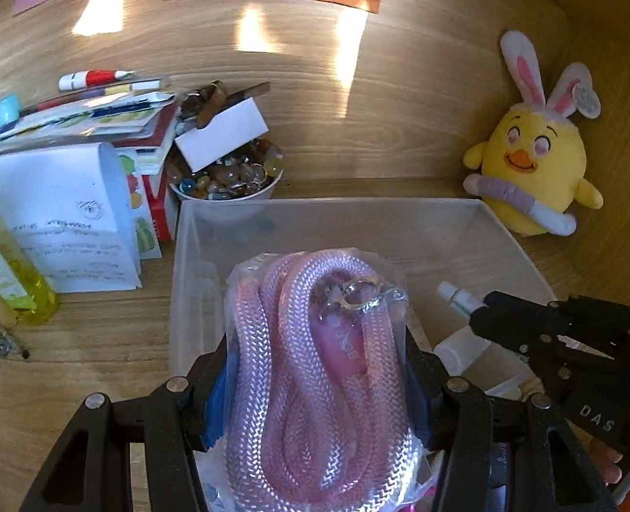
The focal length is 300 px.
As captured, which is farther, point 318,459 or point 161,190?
point 161,190

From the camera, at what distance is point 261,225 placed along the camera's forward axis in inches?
8.08

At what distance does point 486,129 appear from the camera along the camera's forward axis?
1.192ft

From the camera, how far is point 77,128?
0.413 feet

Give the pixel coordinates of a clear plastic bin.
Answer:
[503,239]

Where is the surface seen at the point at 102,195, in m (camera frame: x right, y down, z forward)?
(-0.124, -0.035, 0.139)

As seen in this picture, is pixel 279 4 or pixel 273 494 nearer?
pixel 273 494

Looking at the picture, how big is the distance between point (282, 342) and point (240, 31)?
0.271 metres

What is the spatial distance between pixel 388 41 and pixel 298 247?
241 millimetres

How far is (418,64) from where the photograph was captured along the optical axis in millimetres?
276

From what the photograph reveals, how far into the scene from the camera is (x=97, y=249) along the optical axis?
0.174m

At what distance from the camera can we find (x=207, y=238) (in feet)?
0.664

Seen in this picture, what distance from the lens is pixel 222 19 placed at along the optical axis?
198mm

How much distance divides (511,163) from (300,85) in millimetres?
267

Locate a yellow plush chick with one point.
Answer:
(532, 172)

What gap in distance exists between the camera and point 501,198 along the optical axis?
0.981 feet

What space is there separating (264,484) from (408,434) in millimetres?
49

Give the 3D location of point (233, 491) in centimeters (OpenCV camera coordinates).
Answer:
(-2.6, 7.5, 7.0)

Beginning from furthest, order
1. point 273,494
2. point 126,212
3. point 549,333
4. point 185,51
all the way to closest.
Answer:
point 185,51 > point 126,212 > point 549,333 > point 273,494

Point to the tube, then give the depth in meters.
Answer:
(457, 295), 0.152 meters
